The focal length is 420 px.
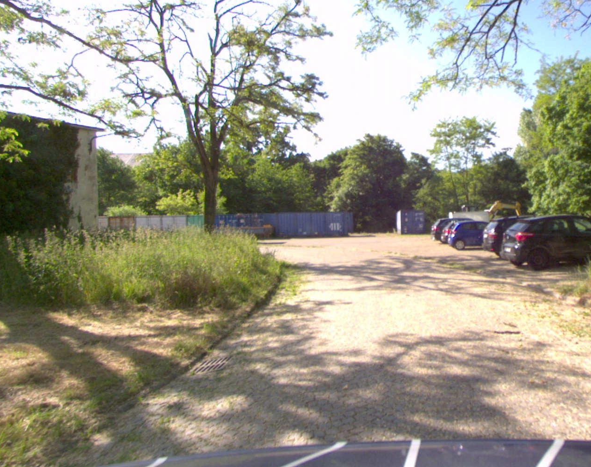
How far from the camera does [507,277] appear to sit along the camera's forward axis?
1087 cm

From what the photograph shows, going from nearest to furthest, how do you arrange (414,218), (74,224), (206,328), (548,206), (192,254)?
(206,328), (192,254), (74,224), (548,206), (414,218)

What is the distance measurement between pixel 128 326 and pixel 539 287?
832cm

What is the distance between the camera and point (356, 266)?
16.2 meters

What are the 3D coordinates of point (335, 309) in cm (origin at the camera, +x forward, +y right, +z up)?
(857, 89, -151)

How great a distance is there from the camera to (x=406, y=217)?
139 ft

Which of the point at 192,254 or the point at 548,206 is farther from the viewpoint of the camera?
the point at 548,206

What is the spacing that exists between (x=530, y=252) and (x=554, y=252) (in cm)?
73

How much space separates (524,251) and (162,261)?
9.38 m

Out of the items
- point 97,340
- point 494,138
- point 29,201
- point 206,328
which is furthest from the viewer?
point 494,138

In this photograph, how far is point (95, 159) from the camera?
2121 centimetres

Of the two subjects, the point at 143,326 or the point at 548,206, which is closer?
the point at 143,326

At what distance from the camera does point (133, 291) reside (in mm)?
9305

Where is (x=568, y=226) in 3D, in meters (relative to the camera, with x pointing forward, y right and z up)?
(11.05, 8.18, 0.20)

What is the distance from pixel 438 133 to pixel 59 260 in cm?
5164

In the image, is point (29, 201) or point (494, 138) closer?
point (29, 201)

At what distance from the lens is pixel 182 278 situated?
9.53 m

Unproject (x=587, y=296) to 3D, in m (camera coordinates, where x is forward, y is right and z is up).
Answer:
(6.80, 5.43, -1.21)

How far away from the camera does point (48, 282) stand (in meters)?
9.79

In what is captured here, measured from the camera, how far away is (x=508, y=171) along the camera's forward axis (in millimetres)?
51135

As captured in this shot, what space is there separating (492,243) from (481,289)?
20.5ft

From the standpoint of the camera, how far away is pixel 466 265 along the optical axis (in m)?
14.3

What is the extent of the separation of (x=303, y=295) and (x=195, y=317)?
2.97 meters
